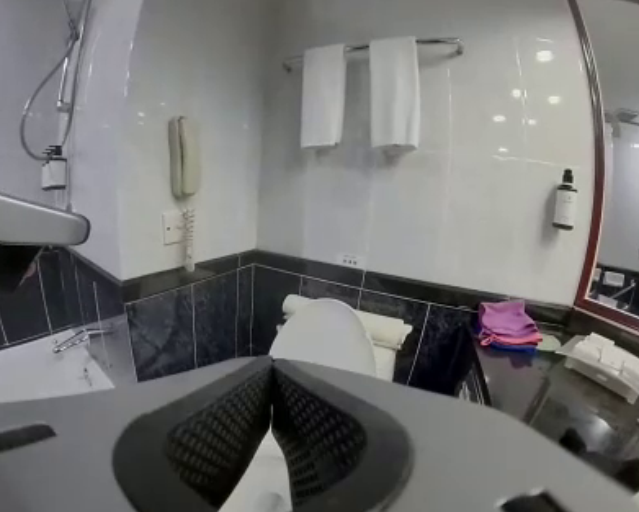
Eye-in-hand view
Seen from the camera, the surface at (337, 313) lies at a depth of 71.7 cm.
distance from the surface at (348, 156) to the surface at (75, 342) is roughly 134.9 cm
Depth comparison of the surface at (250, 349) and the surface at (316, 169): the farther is the surface at (250, 349).
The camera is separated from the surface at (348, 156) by 80.5 cm.
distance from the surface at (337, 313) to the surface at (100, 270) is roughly 70.8 cm
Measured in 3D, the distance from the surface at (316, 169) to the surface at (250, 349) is 87.7 cm.
